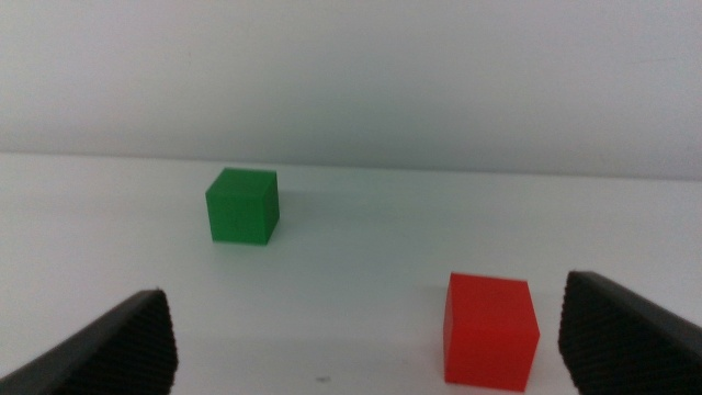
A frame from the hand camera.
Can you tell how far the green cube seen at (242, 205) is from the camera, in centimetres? Roughly 42.5 cm
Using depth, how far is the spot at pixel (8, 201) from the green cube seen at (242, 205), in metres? Roughly 0.240 m
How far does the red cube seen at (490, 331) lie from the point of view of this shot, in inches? Roughly 11.3 in
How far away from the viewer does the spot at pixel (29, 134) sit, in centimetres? Roughly 65.7 cm
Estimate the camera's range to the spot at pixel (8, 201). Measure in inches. Roughly 18.7 in
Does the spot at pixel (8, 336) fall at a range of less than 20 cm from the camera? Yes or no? No
